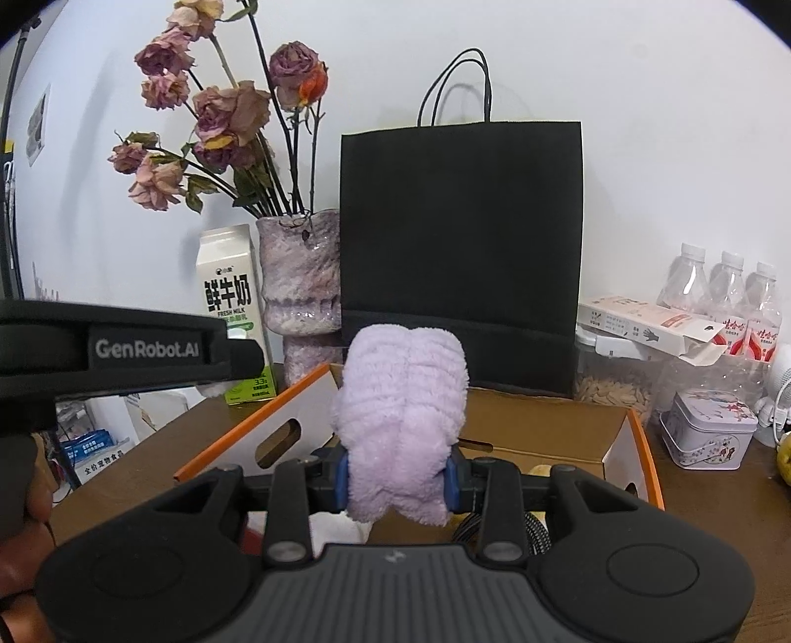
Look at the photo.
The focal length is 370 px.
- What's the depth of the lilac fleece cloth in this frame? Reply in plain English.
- It's 5.0in away.
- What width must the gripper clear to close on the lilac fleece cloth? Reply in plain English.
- That'd be about 1.7in.
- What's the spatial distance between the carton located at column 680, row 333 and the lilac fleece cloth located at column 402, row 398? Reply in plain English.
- My estimate is 10.9in.
